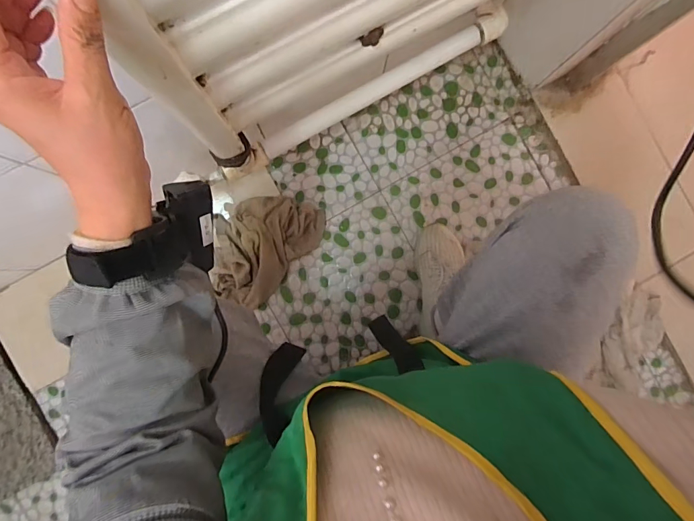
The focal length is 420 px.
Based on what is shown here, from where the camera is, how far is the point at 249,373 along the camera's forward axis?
458 millimetres

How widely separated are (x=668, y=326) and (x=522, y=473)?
0.799 meters

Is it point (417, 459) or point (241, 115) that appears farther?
point (241, 115)

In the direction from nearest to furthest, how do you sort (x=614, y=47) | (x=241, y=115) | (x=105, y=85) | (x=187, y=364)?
(x=105, y=85)
(x=187, y=364)
(x=241, y=115)
(x=614, y=47)

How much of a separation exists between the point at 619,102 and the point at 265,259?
73.3 centimetres

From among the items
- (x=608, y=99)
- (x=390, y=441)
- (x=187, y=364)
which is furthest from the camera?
(x=608, y=99)

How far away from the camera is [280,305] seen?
814mm

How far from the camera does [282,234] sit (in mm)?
786

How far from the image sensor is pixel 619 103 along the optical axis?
79.3 centimetres

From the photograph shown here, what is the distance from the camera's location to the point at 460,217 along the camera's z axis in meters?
0.822

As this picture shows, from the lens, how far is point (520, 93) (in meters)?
0.821

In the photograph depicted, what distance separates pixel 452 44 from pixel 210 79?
0.459 m

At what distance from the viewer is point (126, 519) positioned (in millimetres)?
251

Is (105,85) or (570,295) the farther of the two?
(570,295)

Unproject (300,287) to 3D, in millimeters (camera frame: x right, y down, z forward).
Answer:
(-92, 52, 819)

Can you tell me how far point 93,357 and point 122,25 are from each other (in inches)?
8.41

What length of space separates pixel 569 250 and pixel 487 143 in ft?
1.582

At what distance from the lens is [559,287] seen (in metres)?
0.412

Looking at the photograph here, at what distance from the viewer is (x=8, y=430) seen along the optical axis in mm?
793

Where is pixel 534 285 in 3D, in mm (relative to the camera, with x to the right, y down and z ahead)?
(192, 26, 425)

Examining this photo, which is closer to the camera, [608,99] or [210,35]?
[210,35]

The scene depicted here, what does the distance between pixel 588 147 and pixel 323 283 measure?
575mm

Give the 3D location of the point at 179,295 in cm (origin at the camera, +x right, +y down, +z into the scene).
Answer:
(-11.2, 2.4, 28.0)
